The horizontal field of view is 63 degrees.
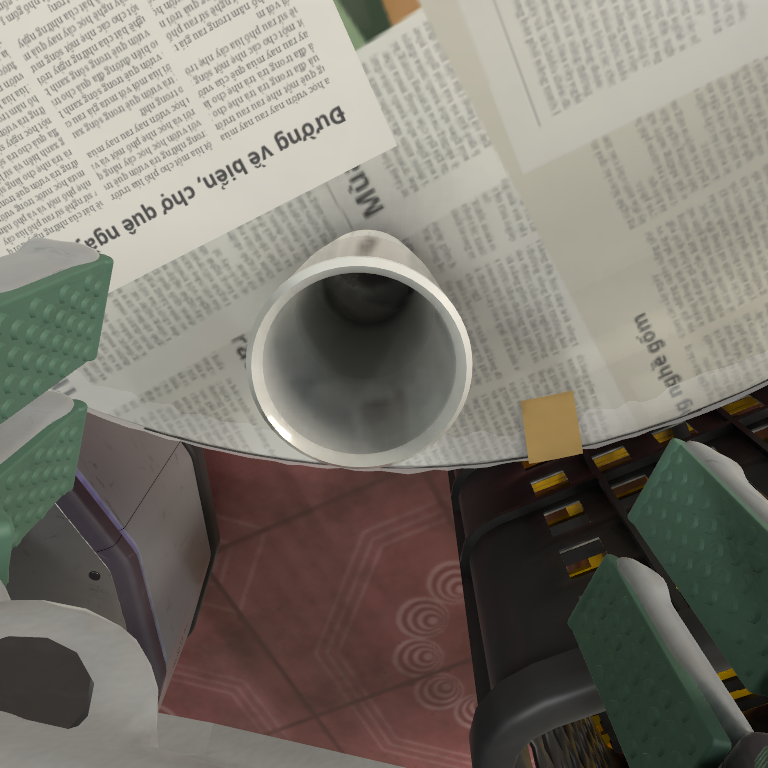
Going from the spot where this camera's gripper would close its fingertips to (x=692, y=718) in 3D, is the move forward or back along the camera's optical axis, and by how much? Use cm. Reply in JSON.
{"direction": "back", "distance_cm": 2.8}

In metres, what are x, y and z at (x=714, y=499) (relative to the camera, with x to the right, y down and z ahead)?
(0.058, 0.020, 0.110)

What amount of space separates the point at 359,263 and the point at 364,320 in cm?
11.7

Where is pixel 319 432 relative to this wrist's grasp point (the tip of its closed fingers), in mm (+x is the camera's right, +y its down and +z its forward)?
(-16, -1, 60)

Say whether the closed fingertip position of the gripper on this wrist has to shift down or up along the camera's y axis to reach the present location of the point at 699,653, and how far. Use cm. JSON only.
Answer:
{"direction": "down", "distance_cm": 3.4}

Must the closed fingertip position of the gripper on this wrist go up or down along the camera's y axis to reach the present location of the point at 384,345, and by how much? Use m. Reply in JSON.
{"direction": "up", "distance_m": 0.032}

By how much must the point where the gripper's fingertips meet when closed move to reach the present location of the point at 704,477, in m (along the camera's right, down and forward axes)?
(0.062, 0.001, -0.014)

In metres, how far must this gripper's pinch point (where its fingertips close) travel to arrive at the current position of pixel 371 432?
0.066

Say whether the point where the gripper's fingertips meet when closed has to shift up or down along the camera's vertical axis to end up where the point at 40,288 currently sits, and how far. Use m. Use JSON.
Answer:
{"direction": "up", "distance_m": 0.030}

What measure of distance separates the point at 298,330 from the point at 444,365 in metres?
0.060

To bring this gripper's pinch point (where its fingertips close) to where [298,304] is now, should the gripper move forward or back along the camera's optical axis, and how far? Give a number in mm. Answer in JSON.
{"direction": "forward", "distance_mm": 97}

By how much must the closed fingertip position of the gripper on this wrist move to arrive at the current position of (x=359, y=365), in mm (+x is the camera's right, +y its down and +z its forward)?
(-6, -23, 112)

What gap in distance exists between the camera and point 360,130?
0.818 feet

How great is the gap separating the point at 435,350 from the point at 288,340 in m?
0.049

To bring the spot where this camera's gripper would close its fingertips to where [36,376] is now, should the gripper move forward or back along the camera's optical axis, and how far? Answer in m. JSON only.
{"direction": "back", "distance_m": 0.031}

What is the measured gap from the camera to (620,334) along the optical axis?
0.282 metres

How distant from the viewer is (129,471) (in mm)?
507

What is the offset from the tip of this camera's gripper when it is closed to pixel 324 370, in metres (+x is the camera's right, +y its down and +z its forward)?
(-0.018, -0.021, 0.098)

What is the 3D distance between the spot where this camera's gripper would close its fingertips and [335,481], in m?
0.608

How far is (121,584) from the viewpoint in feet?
1.516
